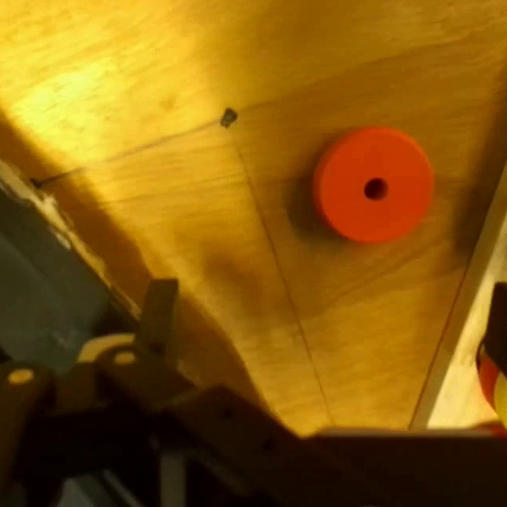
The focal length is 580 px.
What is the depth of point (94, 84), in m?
0.180
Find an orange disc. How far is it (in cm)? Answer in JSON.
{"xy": [374, 182], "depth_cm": 18.1}
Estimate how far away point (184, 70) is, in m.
0.180
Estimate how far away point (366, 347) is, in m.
0.207
